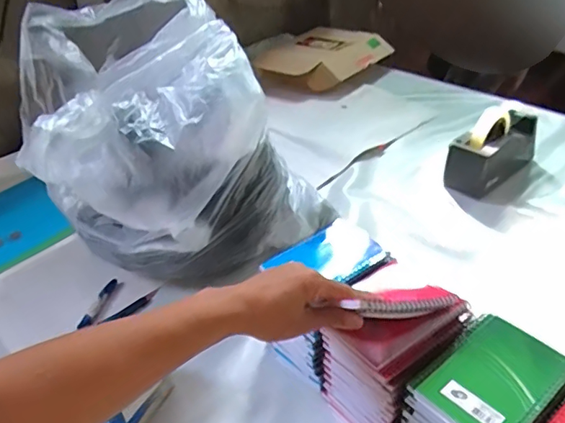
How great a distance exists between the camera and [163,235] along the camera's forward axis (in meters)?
0.615

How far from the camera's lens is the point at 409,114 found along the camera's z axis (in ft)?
3.822

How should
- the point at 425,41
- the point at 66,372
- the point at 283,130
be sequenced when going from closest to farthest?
the point at 66,372
the point at 283,130
the point at 425,41

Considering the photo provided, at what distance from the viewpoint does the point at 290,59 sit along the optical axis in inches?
52.51

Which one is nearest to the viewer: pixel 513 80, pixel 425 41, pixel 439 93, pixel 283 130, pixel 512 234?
pixel 512 234

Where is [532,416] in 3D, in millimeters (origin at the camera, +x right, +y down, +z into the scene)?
(207, 170, 425)

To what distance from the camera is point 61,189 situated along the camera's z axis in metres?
0.669

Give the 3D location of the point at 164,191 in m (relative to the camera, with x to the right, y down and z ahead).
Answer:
(-0.138, -0.023, 0.579)

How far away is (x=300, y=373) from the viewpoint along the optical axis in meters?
0.620

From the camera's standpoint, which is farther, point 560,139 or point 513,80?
point 513,80

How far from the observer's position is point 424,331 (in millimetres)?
488

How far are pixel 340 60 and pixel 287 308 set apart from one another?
98.9 centimetres

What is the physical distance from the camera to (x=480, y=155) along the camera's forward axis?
865 millimetres

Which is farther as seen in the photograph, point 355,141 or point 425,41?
point 425,41

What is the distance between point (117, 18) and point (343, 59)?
713 millimetres

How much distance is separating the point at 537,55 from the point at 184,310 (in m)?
2.146

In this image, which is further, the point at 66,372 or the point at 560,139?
the point at 560,139

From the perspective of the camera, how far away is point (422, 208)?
899 millimetres

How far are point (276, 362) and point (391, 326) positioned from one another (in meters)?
0.214

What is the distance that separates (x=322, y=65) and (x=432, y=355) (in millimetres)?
890

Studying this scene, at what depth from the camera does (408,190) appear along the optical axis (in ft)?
3.097

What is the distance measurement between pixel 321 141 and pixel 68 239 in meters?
0.532

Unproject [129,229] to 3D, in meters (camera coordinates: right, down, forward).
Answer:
(-0.198, 0.023, 0.640)
